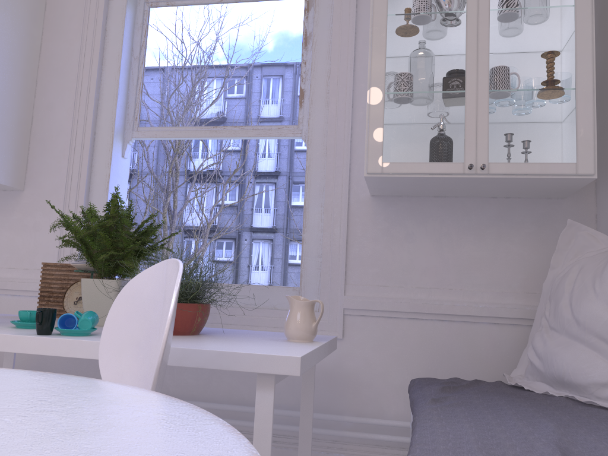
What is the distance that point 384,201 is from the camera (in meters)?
2.38

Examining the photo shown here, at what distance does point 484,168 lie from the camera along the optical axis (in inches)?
75.9

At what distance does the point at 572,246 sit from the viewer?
79.4 inches

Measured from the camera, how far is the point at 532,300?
2.20 m

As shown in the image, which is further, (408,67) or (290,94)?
(290,94)

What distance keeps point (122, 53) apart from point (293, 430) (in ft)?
6.83

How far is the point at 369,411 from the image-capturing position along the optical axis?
228 cm

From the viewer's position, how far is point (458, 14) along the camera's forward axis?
2023mm

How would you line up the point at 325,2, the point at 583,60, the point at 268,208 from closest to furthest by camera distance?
the point at 583,60, the point at 325,2, the point at 268,208

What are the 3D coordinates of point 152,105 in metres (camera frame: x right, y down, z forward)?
(-0.81, -0.66, 2.83)

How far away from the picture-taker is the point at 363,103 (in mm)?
2457

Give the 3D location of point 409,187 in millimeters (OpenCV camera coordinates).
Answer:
(438, -168, 2175)

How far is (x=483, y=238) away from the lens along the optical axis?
2.28 metres

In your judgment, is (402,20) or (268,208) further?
(268,208)

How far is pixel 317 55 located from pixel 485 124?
3.22 feet

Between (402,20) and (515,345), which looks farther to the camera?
(515,345)

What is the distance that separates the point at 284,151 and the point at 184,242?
1573 millimetres

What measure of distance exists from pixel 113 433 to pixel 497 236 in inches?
79.5

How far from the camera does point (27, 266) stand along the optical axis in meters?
2.68

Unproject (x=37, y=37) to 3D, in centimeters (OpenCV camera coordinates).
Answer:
(-142, -102, 281)

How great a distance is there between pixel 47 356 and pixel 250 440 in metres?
1.10

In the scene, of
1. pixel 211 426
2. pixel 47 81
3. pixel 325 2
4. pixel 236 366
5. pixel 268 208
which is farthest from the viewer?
pixel 268 208

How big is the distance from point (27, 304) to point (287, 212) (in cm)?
353
